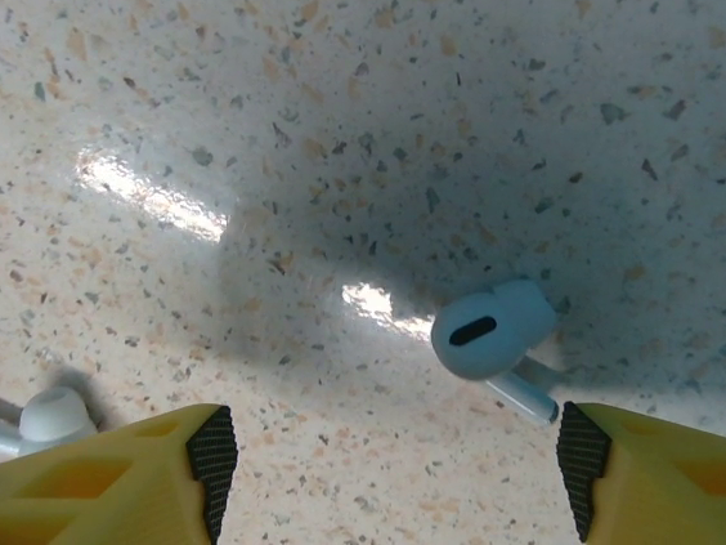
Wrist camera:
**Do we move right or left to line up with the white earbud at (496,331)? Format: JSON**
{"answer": "right"}

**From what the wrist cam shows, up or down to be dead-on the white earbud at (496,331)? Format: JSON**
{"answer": "up"}

